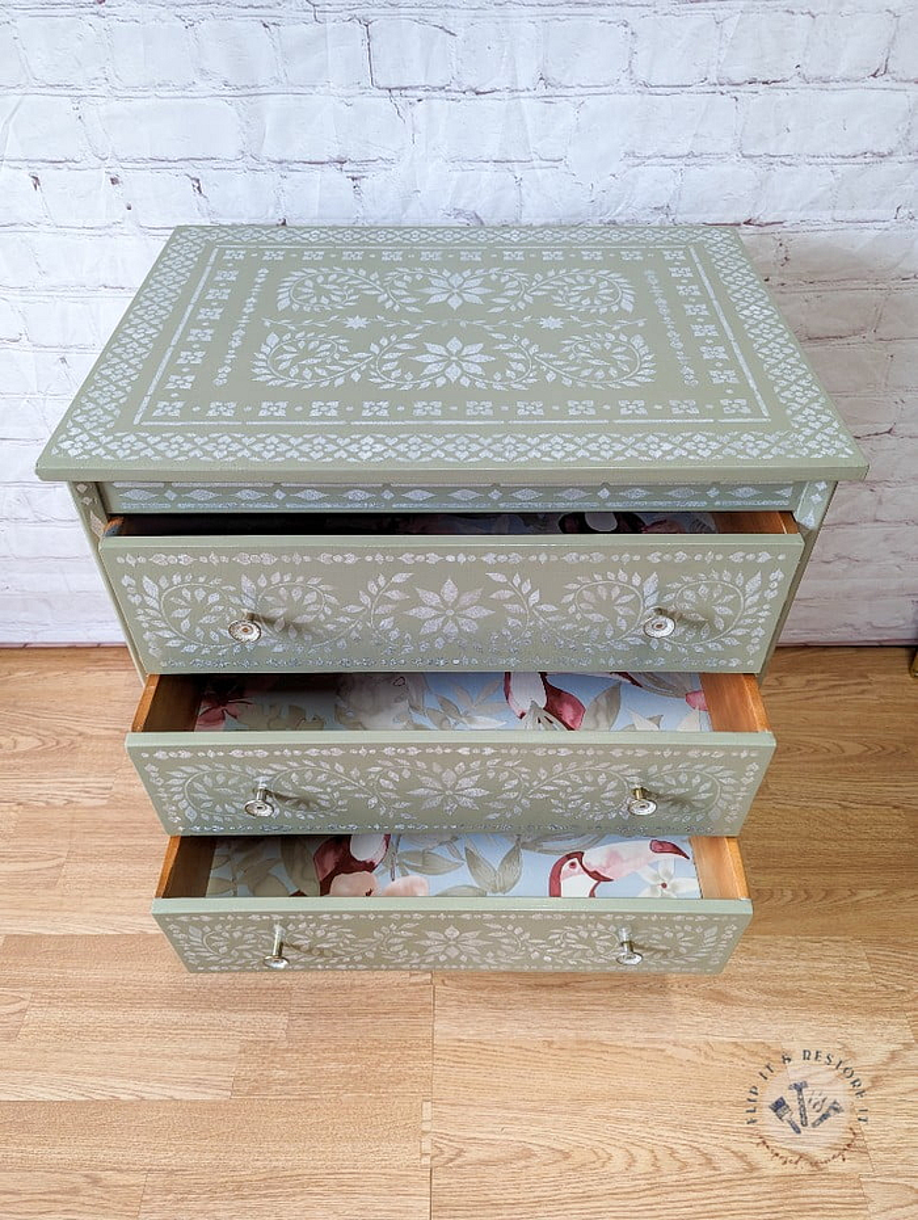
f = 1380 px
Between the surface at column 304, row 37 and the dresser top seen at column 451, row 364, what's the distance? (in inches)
Somewhere around 17.4 inches.
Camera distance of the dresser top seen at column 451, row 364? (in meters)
Looks like 1.495 meters.
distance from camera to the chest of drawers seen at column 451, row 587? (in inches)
Estimated at 57.1 inches.
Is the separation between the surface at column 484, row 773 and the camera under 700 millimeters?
No.
